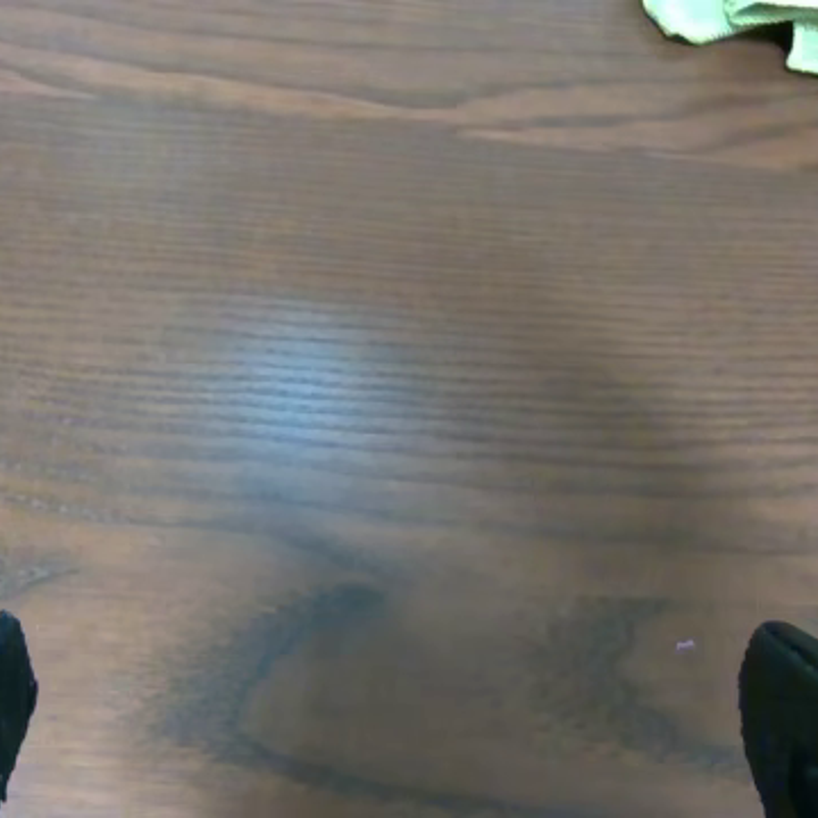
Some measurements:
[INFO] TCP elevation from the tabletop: 4 inches
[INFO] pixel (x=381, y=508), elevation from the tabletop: 0 inches
